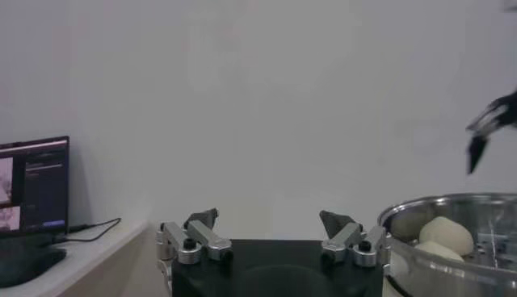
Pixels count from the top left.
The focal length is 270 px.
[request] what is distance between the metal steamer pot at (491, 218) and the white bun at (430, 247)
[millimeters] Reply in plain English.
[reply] Roughly 159 mm in a straight line.
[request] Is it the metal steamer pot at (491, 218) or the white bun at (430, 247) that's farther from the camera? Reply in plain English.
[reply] Looks like the metal steamer pot.
